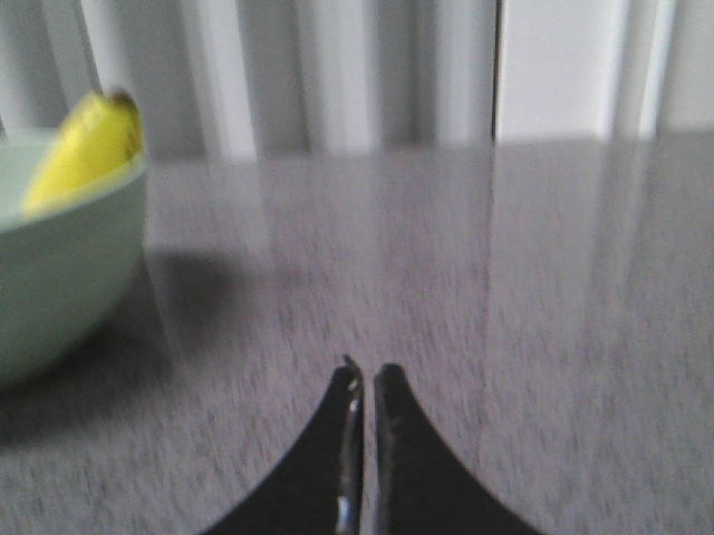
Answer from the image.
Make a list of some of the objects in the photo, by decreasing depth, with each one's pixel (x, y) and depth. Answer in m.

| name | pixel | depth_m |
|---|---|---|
| yellow object | [103, 134] | 0.260 |
| light green bowl | [61, 273] | 0.215 |

